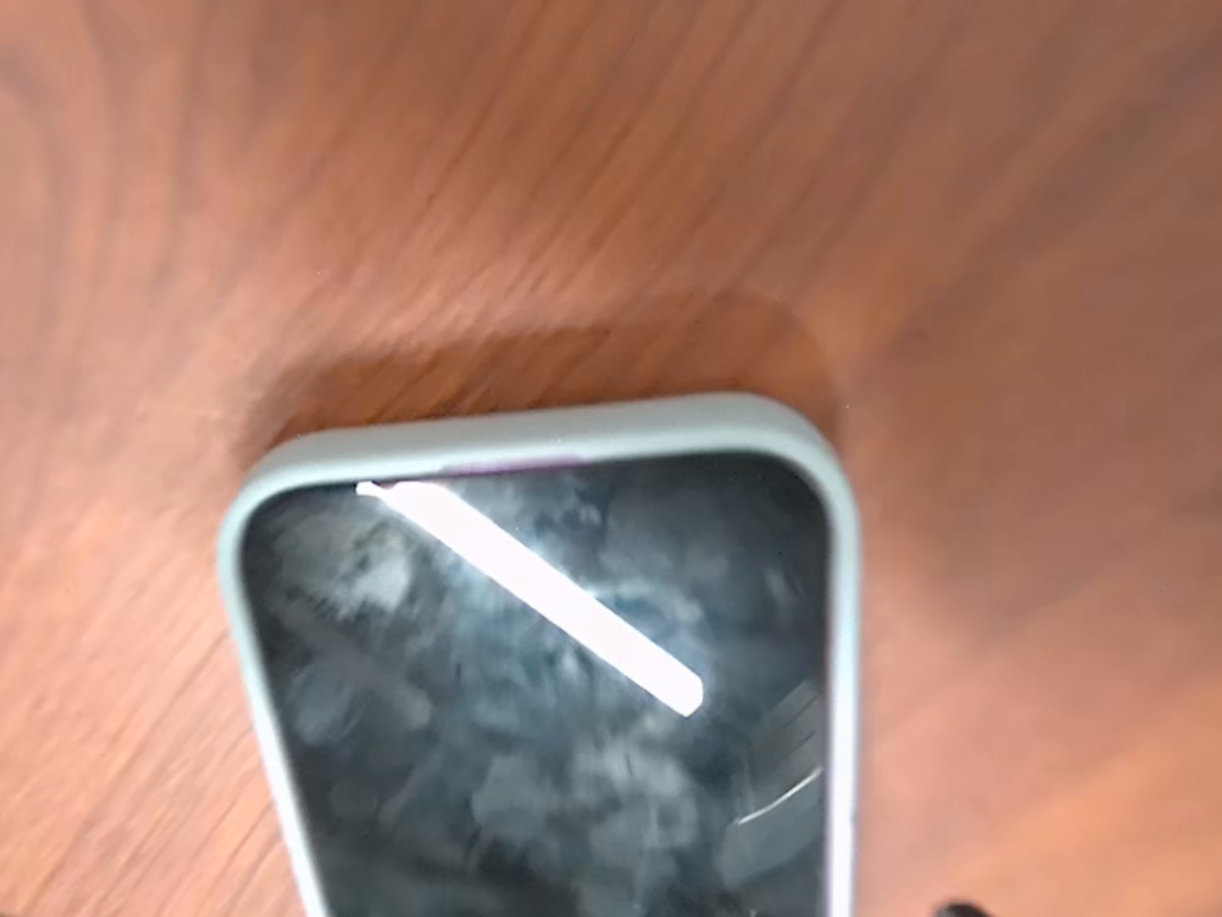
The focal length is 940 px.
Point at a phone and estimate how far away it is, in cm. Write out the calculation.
Location: (542, 778)
Endpoints: (275, 806), (857, 806)
Apparent size = 857 - 275 = 582 px
True size ~ 7.8 cm
Depth = focal length * true size / apparent size = 940 * 7.8 / 582 = 12.6 cm
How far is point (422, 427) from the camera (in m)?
0.113
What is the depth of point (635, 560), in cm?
11.0
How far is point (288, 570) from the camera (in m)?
0.115
